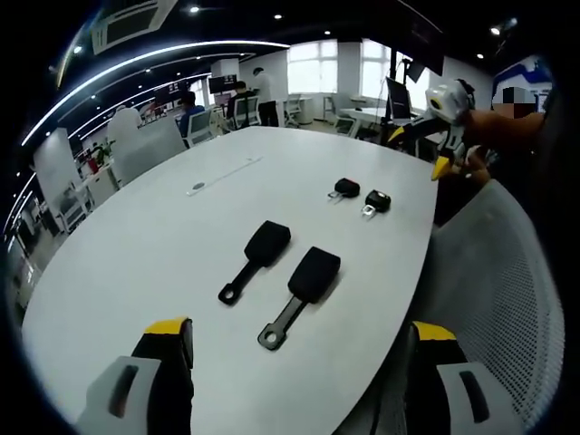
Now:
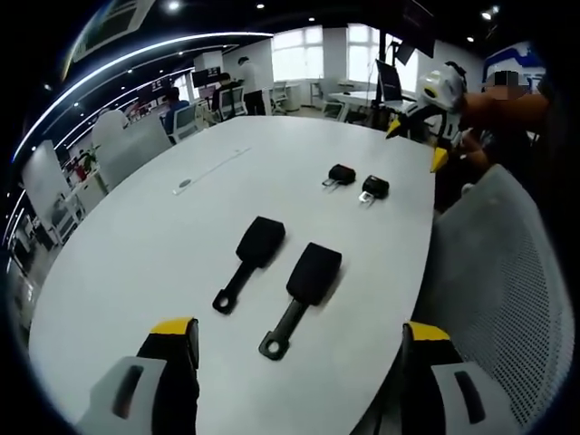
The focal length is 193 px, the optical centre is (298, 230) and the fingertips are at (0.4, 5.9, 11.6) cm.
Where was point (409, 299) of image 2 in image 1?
[402, 303]
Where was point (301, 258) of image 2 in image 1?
[303, 260]
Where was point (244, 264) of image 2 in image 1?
[250, 262]
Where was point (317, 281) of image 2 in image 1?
[317, 282]
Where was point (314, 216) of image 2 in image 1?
[318, 224]
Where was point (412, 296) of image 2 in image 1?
[406, 300]
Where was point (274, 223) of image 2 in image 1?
[280, 227]
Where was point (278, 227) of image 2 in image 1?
[284, 231]
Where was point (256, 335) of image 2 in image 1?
[255, 327]
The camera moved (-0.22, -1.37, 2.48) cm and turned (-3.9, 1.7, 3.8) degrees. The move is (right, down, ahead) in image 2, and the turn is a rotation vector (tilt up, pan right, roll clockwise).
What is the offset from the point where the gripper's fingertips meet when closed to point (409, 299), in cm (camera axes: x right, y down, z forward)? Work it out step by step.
Match in image 1: (402, 303)
Lens distortion: large, but it has little effect on this depth
Without the rotation = (402, 303) rotated by (3.9, -1.7, -3.8) degrees = (397, 281)
Parallax in y = 281 - 299 = -18 px
Pixels from centre = 281 - 230 = 51 px
Depth = (focal length * move down - pixels from centre * move ahead) / parallax = (193 * (-1.37) - 51 * 2.48) / (-18) = (-264.41 - 126.48) / (-18) = -390.89 / (-18) = 21.7 cm
Right of the camera ~ 14.9 cm
Down from the camera ~ 9.2 cm
Offset = (right, down, depth) - fingertips = (14.9, 9.2, 21.7) - (0.4, 5.9, 11.6) = (14.5, 3.3, 10.1) cm
If I closed now, would that point be between the fingertips? no
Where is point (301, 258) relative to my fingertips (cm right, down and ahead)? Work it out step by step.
Match in image 1: (303, 260)
Lens distortion: small
Without the rotation = (303, 260) rotated by (3.9, -1.7, -3.8) degrees = (299, 246)
Parallax in y = 246 - 258 = -12 px
Pixels from centre = 246 - 230 = 16 px
Depth = (focal length * move down - pixels from centre * move ahead) / parallax = (193 * (-1.37) - 16 * 2.48) / (-12) = (-264.41 - 39.68) / (-12) = -304.09 / (-12) = 25.3 cm
Right of the camera = (x - centre x) * depth / focal length = (301 - 298) * 25.3 / 193 = 0.4 cm
Down from the camera = (y - centre y) * depth / focal length = (258 - 230) * 25.3 / 193 = 3.7 cm
Offset = (right, down, depth) - fingertips = (0.4, 3.7, 25.3) - (0.4, 5.9, 11.6) = (0.0, -2.2, 13.7) cm
If I closed now, would that point be between the fingertips? no
